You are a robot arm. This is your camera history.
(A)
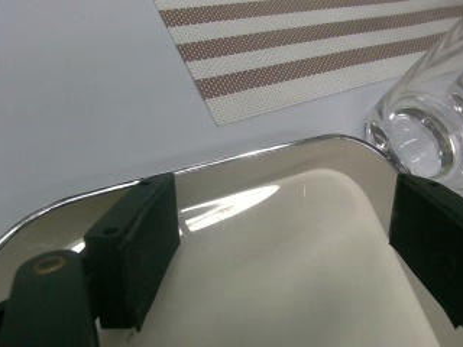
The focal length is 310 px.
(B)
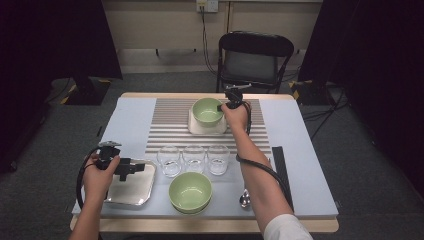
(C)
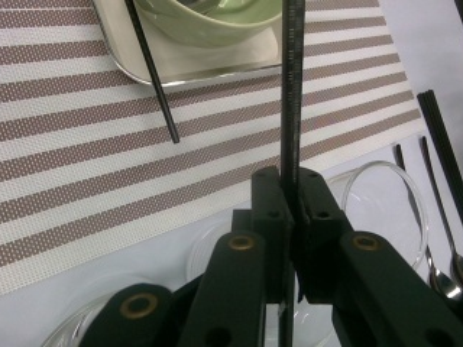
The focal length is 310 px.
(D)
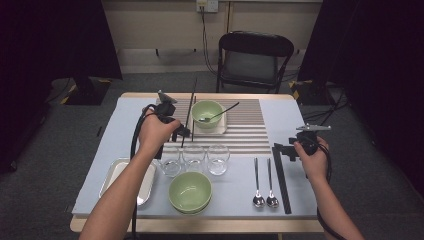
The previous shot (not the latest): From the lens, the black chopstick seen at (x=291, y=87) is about 9 centimeters away.
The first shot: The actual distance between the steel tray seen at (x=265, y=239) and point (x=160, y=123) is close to 7 centimeters.
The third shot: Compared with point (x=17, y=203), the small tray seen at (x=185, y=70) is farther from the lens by 5 centimeters.
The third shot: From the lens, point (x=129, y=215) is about 21 centimeters away.
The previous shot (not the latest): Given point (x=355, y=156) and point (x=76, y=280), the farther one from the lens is point (x=355, y=156).
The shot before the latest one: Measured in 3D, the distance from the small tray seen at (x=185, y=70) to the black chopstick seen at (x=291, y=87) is 17 centimeters.
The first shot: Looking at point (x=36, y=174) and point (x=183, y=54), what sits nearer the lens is point (x=36, y=174).
